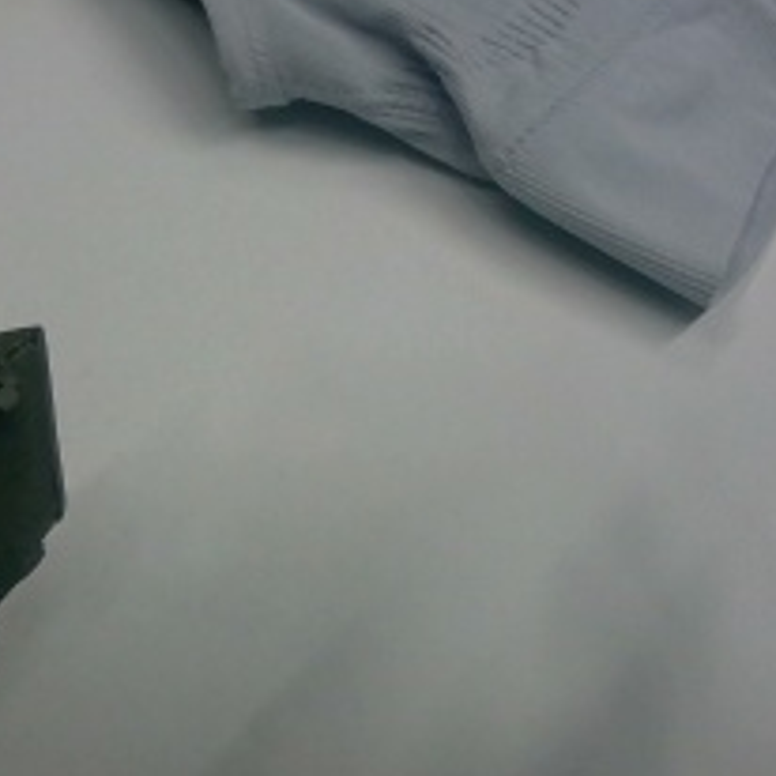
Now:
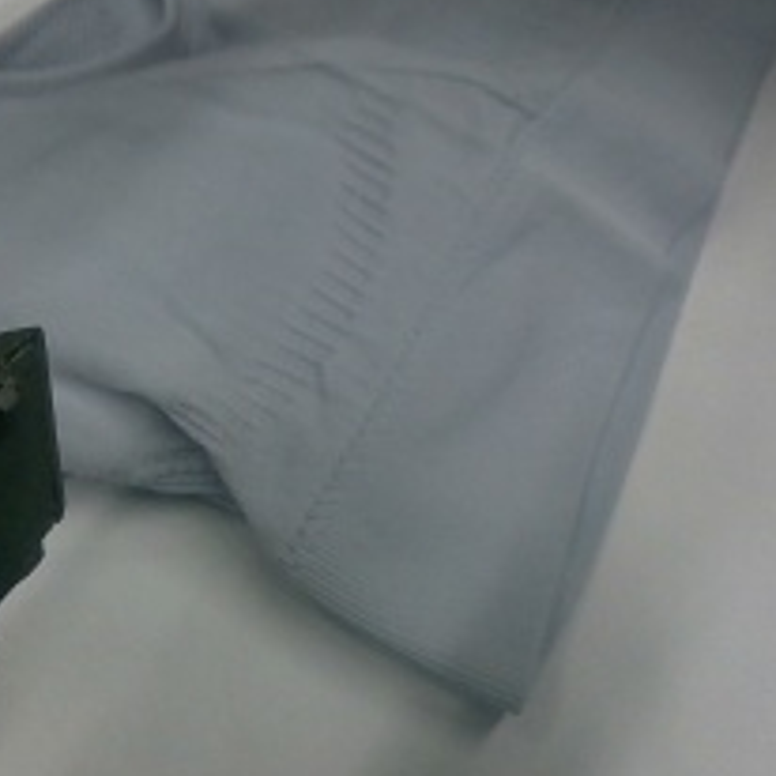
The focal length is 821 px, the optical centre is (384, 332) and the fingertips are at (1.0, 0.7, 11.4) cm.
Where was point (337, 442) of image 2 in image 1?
[554, 90]
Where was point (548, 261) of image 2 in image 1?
[728, 37]
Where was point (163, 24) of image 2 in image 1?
out of view
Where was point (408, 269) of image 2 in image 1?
[610, 7]
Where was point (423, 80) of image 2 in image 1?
out of view
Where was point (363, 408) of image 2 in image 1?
[575, 78]
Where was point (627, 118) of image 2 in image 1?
out of view
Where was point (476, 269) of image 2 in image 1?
[668, 22]
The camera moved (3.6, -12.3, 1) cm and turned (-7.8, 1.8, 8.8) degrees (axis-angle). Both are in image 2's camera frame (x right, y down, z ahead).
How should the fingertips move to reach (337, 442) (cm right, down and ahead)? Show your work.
Match in image 1: (554, 90)
Lens distortion: small
With the camera's turn undone = (554, 90) rotated by (7.8, -1.8, -8.8) degrees = (486, -58)
Shift in y = -58 - 442 = -500 px
Pixels from centre = -58 - 332 = -390 px
Depth = (focal length * move down - pixels from centre * move ahead) / shift = (821 * (-12.3) - (-390) * 1) / (-500) = (-10098.3 - (-390)) / (-500) = -9708.3 / (-500) = 19.4 cm
Right of the camera = (x - centre x) * depth / focal length = (337 - 384) * 19.4 / 821 = -1.1 cm
Down from the camera = (y - centre y) * depth / focal length = (442 - 332) * 19.4 / 821 = 2.6 cm
From the fingertips = (right, down, depth) - fingertips = (-1.1, 2.6, 19.4) - (1.0, 0.7, 11.4) = (-2.1, 1.9, 8.0) cm
If I closed now, would that point be between the fingertips? no
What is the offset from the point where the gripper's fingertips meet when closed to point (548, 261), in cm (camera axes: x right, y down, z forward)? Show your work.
Match in image 1: (728, 37)
Lens distortion: small
With the camera's turn undone = (728, 37) rotated by (7.8, -1.8, -8.8) degrees = (659, -143)
Shift in y = -143 - 261 = -404 px
Pixels from centre = -143 - 332 = -475 px
Depth = (focal length * move down - pixels from centre * move ahead) / shift = (821 * (-12.3) - (-475) * 1) / (-404) = (-10098.3 - (-475)) / (-404) = -9623.3 / (-404) = 23.8 cm
Right of the camera = (x - centre x) * depth / focal length = (548 - 384) * 23.8 / 821 = 4.8 cm
Down from the camera = (y - centre y) * depth / focal length = (261 - 332) * 23.8 / 821 = -2.1 cm
From the fingertips = (right, down, depth) - fingertips = (4.8, -2.1, 23.8) - (1.0, 0.7, 11.4) = (3.8, -2.8, 12.4) cm
If I closed now, would that point be between the fingertips? no
